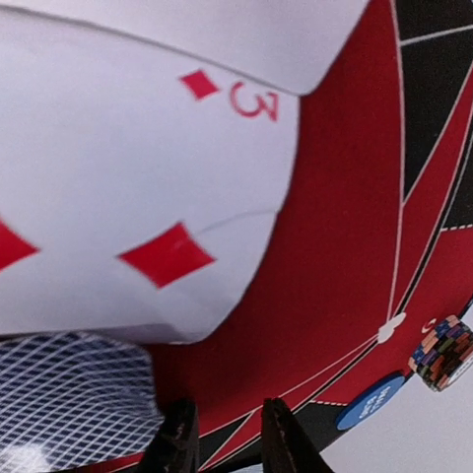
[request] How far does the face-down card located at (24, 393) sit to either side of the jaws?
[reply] 47 millimetres to the left
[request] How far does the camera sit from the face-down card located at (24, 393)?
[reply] 61 millimetres
